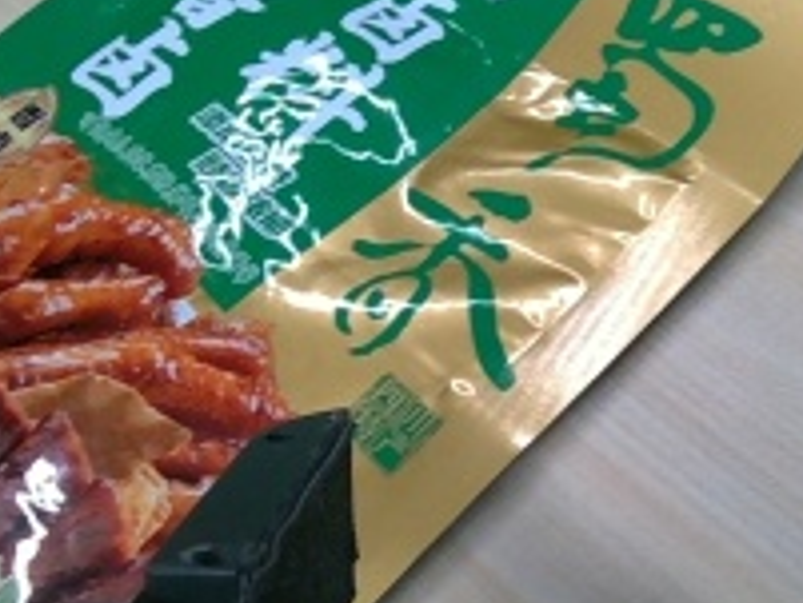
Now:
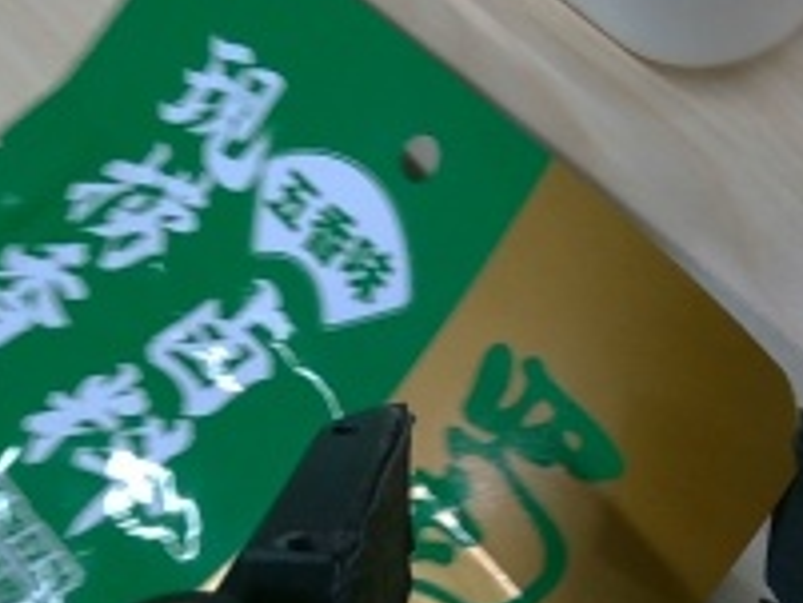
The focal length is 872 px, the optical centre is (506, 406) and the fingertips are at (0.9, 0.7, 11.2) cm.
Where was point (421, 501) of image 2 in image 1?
[586, 98]
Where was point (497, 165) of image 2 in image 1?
out of view
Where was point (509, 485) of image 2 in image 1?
[659, 71]
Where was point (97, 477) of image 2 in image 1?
[307, 105]
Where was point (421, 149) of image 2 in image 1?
out of view
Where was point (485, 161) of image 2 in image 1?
out of view
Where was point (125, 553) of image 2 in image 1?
[334, 159]
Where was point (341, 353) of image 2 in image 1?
[501, 19]
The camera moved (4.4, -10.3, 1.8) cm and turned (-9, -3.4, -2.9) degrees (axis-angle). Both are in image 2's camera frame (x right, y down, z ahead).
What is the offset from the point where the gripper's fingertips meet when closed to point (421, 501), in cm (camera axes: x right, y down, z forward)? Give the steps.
Same point in image 1: (586, 98)
Lens distortion: small
Without the rotation = (586, 98) rotated by (9, 3.4, 2.9) degrees = (667, -64)
Parallax in y = -64 - 501 = -565 px
Pixels from centre = -64 - 406 = -470 px
Depth = (focal length × move down - pixels from centre × move ahead) / parallax = (872 × (-10.3) - (-470) × 1.8) / (-565) = (-8981.6 - (-846)) / (-565) = -8135.6 / (-565) = 14.4 cm
Right of the camera = (x - centre x) × depth / focal length = (421 - 506) × 14.4 / 872 = -1.4 cm
Down from the camera = (y - centre y) × depth / focal length = (501 - 406) × 14.4 / 872 = 1.6 cm
From the fingertips = (right, down, depth) - fingertips = (-1.4, 1.6, 14.4) - (0.9, 0.7, 11.2) = (-2.3, 0.9, 3.2) cm
Would closing now pinch that exact spot? no
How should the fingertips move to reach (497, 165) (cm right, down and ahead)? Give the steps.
Same point in image 1: out of view, so can't triangulate
Depth ≈ 15.6 cm
Right of the camera = (x - centre x) × depth / focal length = (497 - 506) × 15.6 / 872 = -0.2 cm
Down from the camera = (y - centre y) × depth / focal length = (165 - 406) × 15.6 / 872 = -4.3 cm
From the fingertips = (right, down, depth) - fingertips = (-0.2, -4.3, 15.6) - (0.9, 0.7, 11.2) = (-1.1, -5.0, 4.4) cm
Would closing now pinch that exact spot? no
